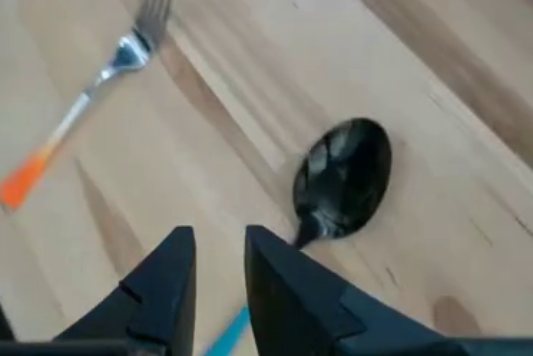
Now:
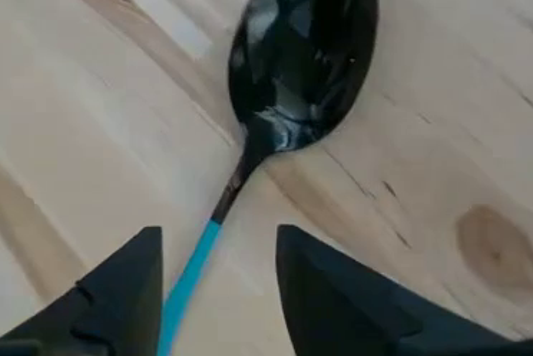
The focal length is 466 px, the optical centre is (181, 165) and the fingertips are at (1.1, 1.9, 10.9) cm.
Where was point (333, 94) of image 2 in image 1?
[358, 211]
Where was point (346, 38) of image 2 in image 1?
[368, 185]
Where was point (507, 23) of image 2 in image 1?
[473, 185]
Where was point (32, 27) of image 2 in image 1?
[163, 125]
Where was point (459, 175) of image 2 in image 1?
[436, 274]
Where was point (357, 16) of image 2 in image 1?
[376, 172]
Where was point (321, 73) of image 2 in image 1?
[351, 201]
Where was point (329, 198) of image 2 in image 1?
[349, 273]
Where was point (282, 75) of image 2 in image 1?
[328, 194]
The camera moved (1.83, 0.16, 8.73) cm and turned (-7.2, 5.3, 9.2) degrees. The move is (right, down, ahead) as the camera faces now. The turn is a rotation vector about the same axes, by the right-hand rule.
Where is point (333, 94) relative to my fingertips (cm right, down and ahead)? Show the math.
Match in image 1: (358, 211)
Lens distortion: small
Without the rotation = (358, 211) rotated by (7.2, -5.3, -9.2) degrees = (310, 127)
Disparity in y = 127 - 94 = 33 px
Pixels from centre = 127 - 165 = -38 px
Depth = (focal length * move down - pixels from centre * move ahead) / disparity = (466 * 0.16 - (-38) * 8.73) / 33 = (74.56 - (-331.74)) / 33 = 406.3 / 33 = 12.3 cm
Right of the camera = (x - centre x) * depth / focal length = (333 - 181) * 12.3 / 466 = 4.0 cm
Down from the camera = (y - centre y) * depth / focal length = (94 - 165) * 12.3 / 466 = -1.9 cm
Offset = (right, down, depth) - fingertips = (4.0, -1.9, 12.3) - (1.1, 1.9, 10.9) = (2.9, -3.8, 1.4) cm
Would the fingertips close on that exact spot? no
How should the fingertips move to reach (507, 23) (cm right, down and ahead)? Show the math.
Match in image 1: (473, 185)
Lens distortion: small
Without the rotation = (473, 185) rotated by (7.2, -5.3, -9.2) degrees = (413, 85)
Disparity in x = 413 - 507 = -94 px
Pixels from centre = 413 - 181 = 232 px
Depth = (focal length * move right - pixels from centre * move ahead) / disparity = (466 * 1.83 - 232 * 8.73) / (-94) = (852.78 - 2025.36) / (-94) = -1172.58 / (-94) = 12.5 cm
Right of the camera = (x - centre x) * depth / focal length = (507 - 181) * 12.5 / 466 = 8.7 cm
Down from the camera = (y - centre y) * depth / focal length = (23 - 165) * 12.5 / 466 = -3.8 cm
Offset = (right, down, depth) - fingertips = (8.7, -3.8, 12.5) - (1.1, 1.9, 10.9) = (7.6, -5.7, 1.6) cm
Would the fingertips close on that exact spot? no
